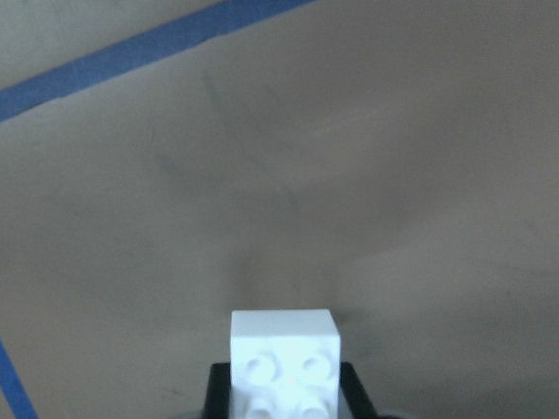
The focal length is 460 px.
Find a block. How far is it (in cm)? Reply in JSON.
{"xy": [283, 349], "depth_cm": 13.5}
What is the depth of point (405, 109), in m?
0.152
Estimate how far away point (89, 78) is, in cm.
15.7
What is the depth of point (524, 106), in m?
0.149
